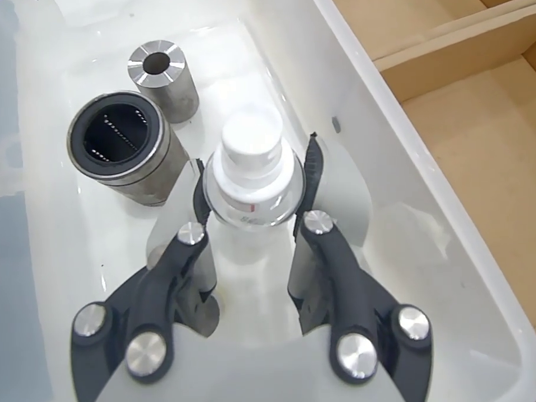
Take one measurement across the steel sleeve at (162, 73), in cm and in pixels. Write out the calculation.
Real size ≈ 5.9 cm
Opposite edges: (142, 44), (192, 116)
Size in the image = √((192 - 142)² + (116 - 44)²) = 88 px
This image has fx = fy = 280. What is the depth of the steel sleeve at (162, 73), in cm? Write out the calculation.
Distance = focal length · real size / size in the image = 280 · 5.9 / 88 = 18.8 cm
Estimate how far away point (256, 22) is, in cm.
24.7
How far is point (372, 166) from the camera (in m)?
0.141
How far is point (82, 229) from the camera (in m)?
0.195
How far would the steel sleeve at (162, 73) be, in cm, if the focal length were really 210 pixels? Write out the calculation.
Distance = focal length · real size / size in the image = 210 · 5.9 / 88 = 14.1 cm
